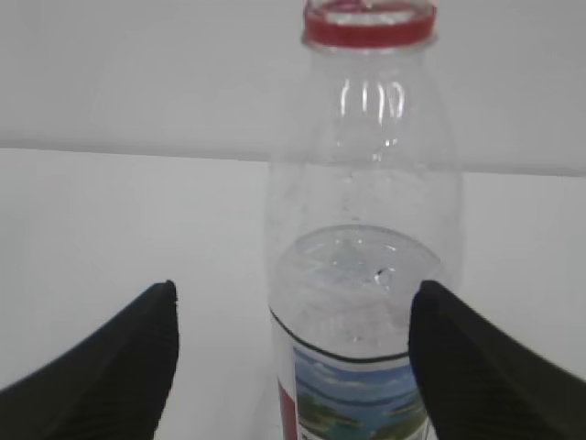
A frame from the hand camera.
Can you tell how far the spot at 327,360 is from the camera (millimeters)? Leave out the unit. 139
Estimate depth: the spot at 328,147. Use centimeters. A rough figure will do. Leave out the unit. 46
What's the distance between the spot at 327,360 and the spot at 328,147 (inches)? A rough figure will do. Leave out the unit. 13
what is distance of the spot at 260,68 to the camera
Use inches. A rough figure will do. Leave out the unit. 17
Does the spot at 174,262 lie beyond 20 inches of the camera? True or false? False
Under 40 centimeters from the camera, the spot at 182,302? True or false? True
